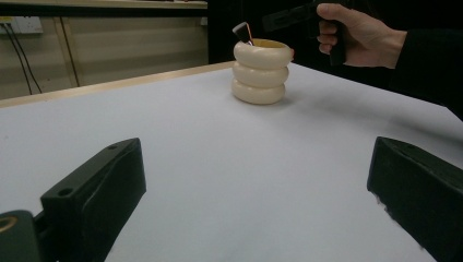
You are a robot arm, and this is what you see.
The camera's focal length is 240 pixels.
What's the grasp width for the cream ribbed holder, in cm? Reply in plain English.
Somewhere near 9.7 cm.

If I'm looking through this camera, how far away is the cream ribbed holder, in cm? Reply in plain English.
I'd say 39.4 cm.

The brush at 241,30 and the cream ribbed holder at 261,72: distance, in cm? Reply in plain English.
Around 8.4 cm, point to point.

